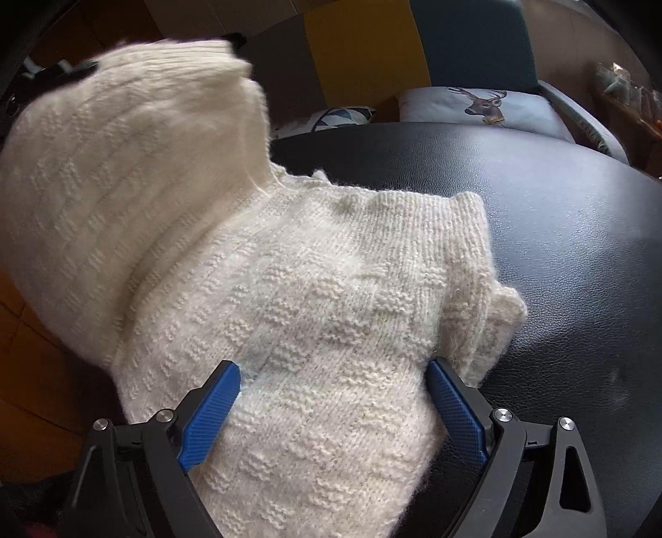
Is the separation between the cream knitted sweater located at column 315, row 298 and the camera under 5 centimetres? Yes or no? no
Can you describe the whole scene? A cream knitted garment with a textured pattern lies over a smooth black surface, with two blue-padded gripper fingers at the bottom of the view. Behind it is a seat with a backrest in grey, yellow and dark blue panels, holding cushions, one of which has a deer printed on it. Brown floor tiles show at the left.
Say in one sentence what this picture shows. A gripper with blue pads is at a cream knitted garment on a black surface, with a colour-panelled seat and cushions in the background.
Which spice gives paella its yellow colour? Saffron
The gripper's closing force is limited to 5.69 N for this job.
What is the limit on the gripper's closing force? 5.69 N
